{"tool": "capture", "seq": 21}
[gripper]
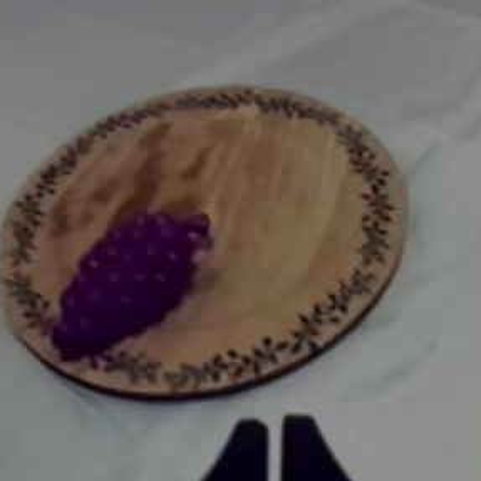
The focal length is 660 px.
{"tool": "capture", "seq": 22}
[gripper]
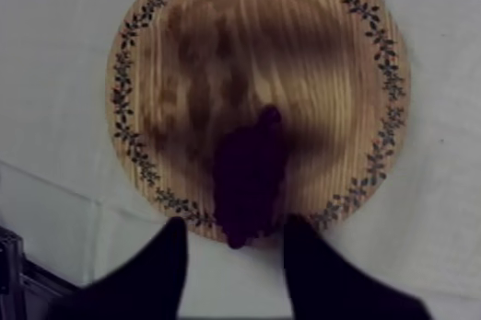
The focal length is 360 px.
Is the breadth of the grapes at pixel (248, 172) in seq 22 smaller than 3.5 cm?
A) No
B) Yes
A
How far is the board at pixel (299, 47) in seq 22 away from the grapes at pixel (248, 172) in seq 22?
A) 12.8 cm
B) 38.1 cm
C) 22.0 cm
A
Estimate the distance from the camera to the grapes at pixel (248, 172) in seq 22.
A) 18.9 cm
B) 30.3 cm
B
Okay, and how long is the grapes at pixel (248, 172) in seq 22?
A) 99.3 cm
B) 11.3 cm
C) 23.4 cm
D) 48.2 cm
B
